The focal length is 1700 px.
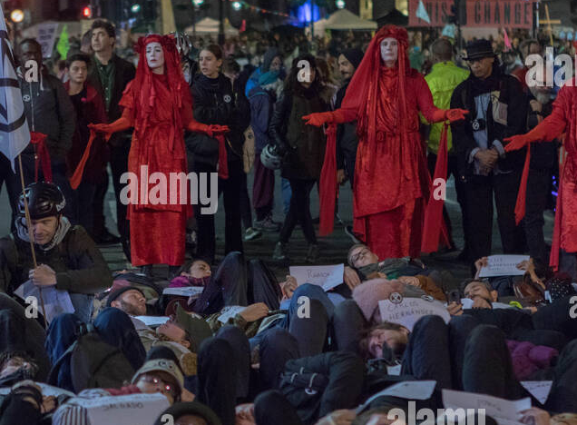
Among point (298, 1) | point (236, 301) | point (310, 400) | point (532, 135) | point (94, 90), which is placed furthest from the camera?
point (298, 1)

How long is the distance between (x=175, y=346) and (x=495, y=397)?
179 centimetres

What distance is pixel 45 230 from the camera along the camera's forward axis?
883 cm

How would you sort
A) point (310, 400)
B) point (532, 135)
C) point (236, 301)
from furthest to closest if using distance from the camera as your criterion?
point (532, 135), point (236, 301), point (310, 400)

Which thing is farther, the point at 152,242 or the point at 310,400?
the point at 152,242

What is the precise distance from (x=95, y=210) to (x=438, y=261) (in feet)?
9.08

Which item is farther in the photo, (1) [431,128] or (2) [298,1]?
(2) [298,1]

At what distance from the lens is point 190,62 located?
14782mm

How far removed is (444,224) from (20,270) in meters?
5.55

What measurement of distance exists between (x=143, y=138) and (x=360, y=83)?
1618mm

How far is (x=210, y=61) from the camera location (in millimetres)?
12997

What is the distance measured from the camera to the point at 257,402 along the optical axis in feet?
21.2

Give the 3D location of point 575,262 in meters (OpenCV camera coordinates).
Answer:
(1.93, 0.34, 11.58)

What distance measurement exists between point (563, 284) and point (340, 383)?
357 cm

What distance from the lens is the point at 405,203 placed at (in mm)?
12294

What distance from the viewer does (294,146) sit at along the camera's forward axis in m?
13.8

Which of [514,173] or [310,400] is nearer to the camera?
[310,400]

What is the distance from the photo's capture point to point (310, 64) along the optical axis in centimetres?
1367

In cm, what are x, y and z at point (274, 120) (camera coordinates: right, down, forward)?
(-11, -74, 1367)

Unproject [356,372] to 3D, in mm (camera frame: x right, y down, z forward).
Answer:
(283, 664, 7061)

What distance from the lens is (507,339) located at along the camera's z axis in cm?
807

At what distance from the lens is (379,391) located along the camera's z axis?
7.06m

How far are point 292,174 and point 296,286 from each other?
14.5ft
